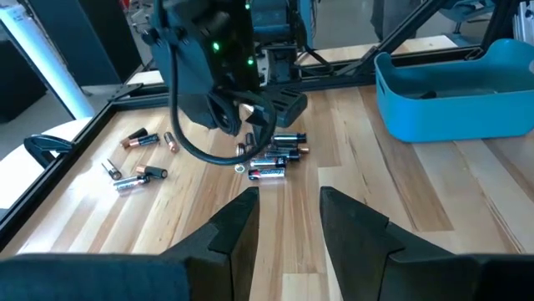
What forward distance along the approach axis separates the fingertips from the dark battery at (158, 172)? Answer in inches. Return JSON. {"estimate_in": 10.4}
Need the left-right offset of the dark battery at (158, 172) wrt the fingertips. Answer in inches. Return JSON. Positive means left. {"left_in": 6.8}
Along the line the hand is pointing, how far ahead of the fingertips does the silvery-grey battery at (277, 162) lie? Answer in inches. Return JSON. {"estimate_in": 9.7}
